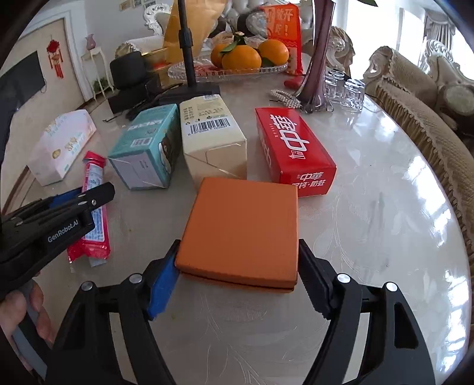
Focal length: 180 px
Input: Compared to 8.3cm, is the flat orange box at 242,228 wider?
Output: No
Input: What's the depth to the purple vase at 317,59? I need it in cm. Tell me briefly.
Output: The camera is 19.6cm from the purple vase at 317,59.
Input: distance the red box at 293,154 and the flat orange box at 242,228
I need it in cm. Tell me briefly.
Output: About 6.8cm apart.
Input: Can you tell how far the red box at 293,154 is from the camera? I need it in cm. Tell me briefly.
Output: 12.9cm, roughly.
